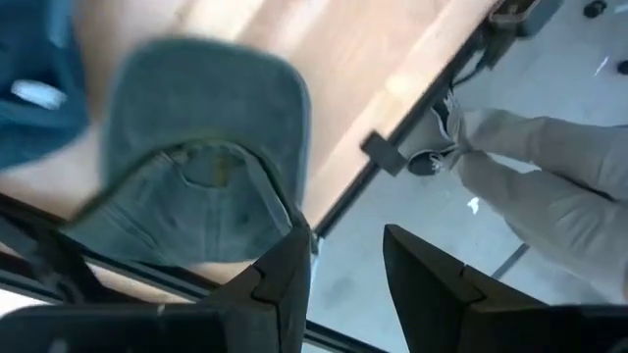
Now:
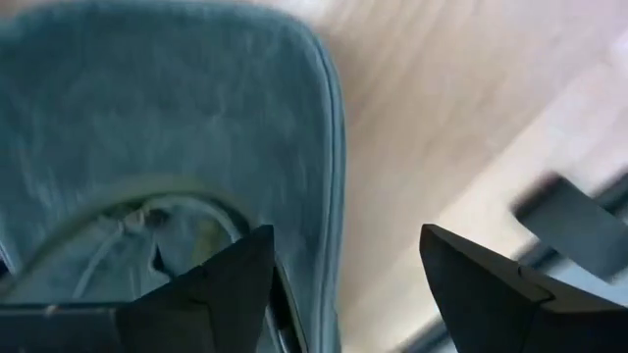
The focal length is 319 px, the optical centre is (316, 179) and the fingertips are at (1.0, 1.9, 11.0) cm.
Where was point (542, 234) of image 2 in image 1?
[371, 156]
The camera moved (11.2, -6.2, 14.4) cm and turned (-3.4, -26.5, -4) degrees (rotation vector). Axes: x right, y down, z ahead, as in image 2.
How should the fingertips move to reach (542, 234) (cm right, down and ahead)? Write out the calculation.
Match in image 1: (371, 156)
Lens distortion: small
Corrected for the turn = (371, 156) rotated by (3.4, 26.5, 4) degrees = (554, 140)
Shift in y = 140 - 234 = -94 px
Pixels from centre = 140 - 179 = -39 px
Depth = (focal length * move down - pixels from centre * move ahead) / shift = (319 * (-6.2) - (-39) * 14.4) / (-94) = (-1977.8 - (-561.6)) / (-94) = -1416.2 / (-94) = 15.1 cm
Right of the camera = (x - centre x) * depth / focal length = (542 - 316) * 15.1 / 319 = 10.7 cm
Down from the camera = (y - centre y) * depth / focal length = (234 - 179) * 15.1 / 319 = 2.6 cm
Offset = (right, down, depth) - fingertips = (10.7, 2.6, 15.1) - (1.0, 1.9, 11.0) = (9.7, 0.7, 4.1) cm
Between the fingers? no
